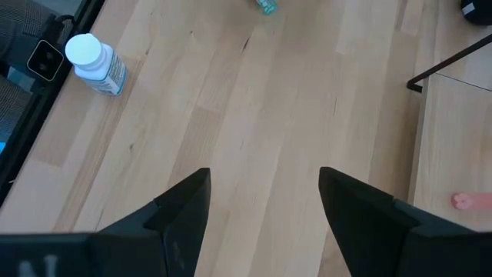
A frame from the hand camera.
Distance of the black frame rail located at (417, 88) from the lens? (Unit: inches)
Approx. 16.3 in
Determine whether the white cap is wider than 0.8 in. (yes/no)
Yes
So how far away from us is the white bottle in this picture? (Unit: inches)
Approx. 12.0 in
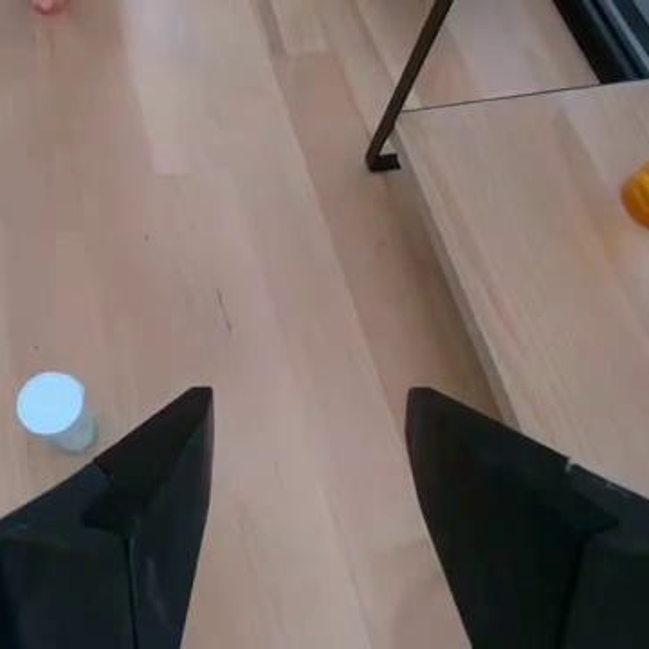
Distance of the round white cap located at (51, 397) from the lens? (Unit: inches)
Approx. 9.4 in
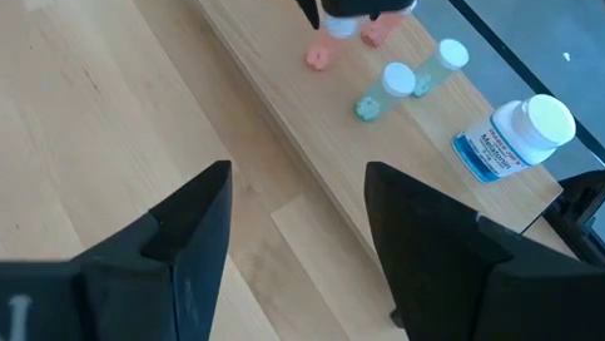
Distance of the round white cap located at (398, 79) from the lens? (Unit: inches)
Approx. 12.1 in
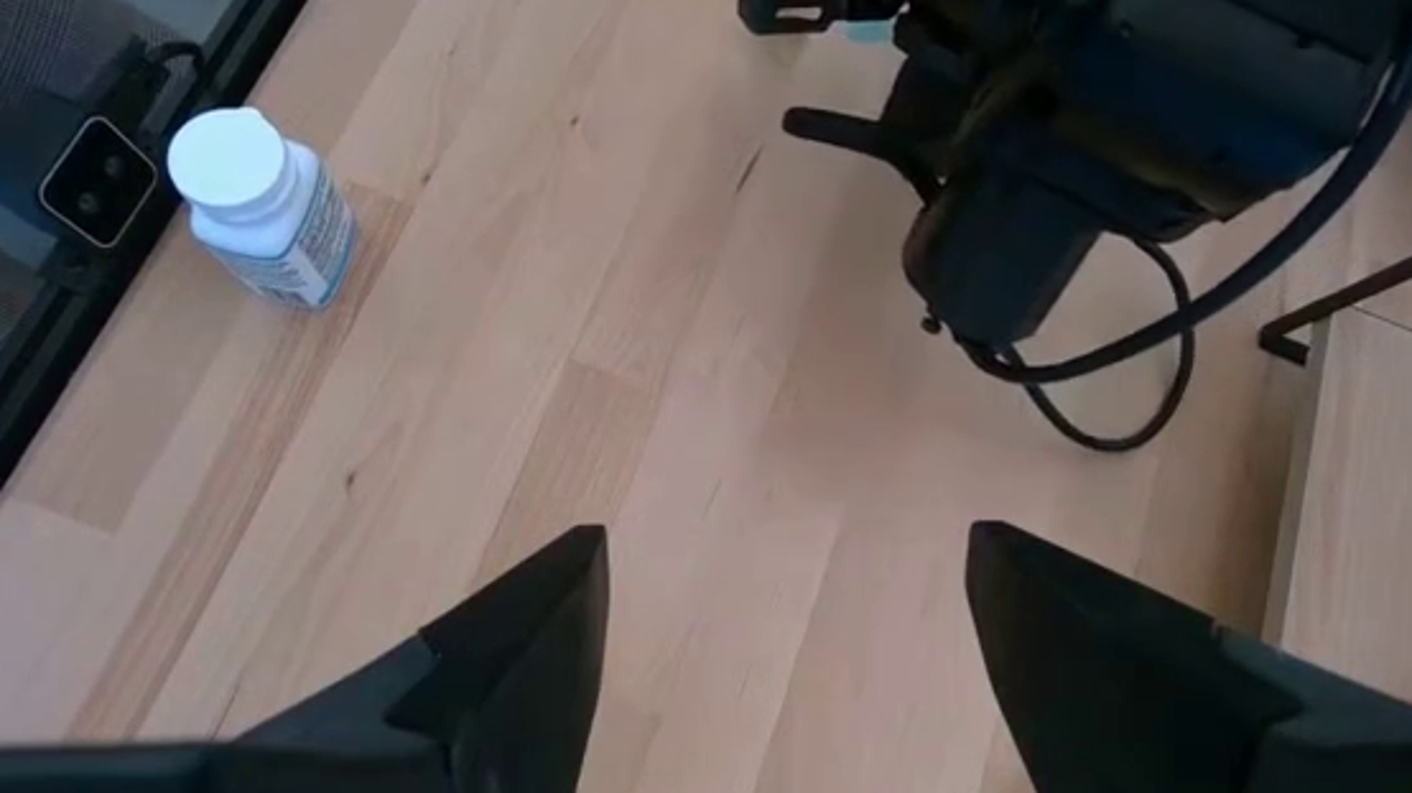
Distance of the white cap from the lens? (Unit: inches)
Approx. 11.8 in
